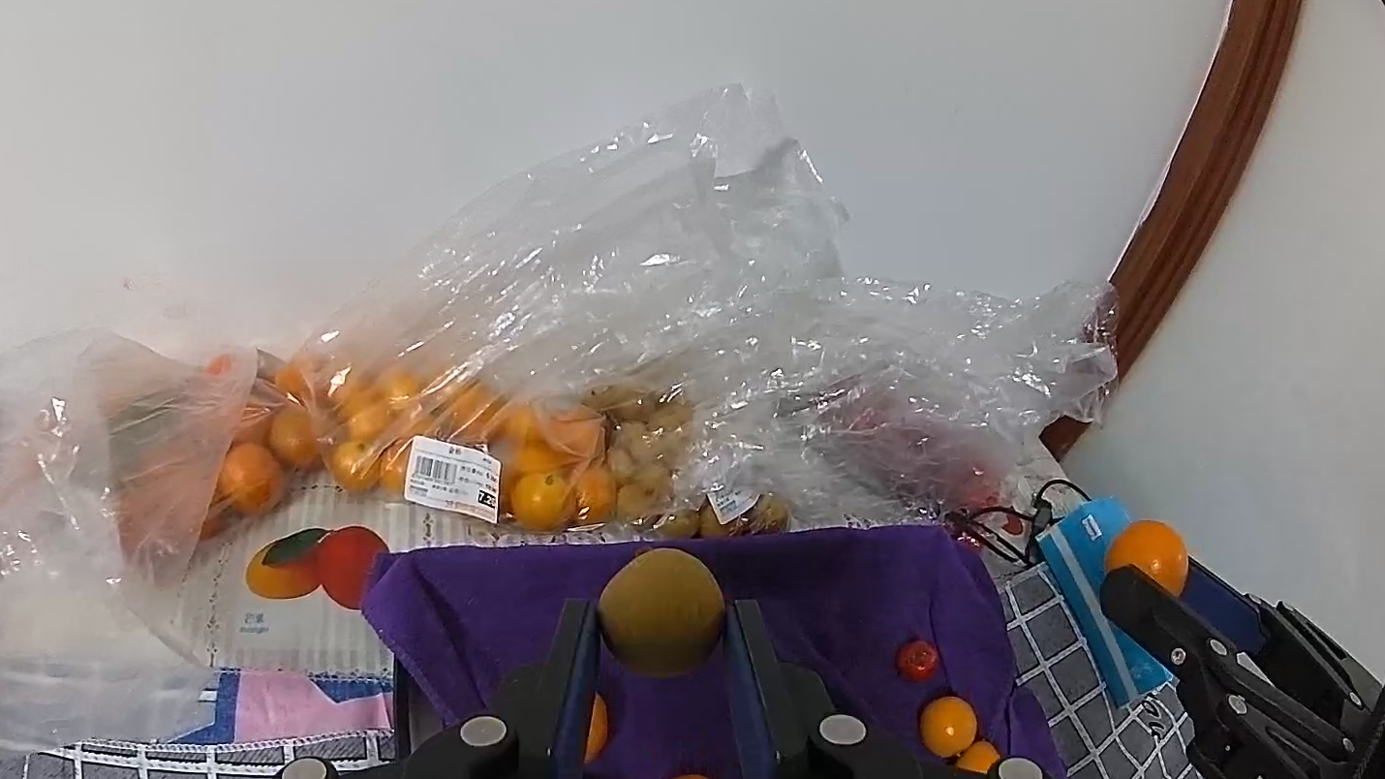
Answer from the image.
straight-line distance the brownish-tan round fruit at (661, 608) to the purple terry towel at (462, 613) = 0.185 m.
width of the brownish-tan round fruit at (661, 608) in scene = 0.024 m.
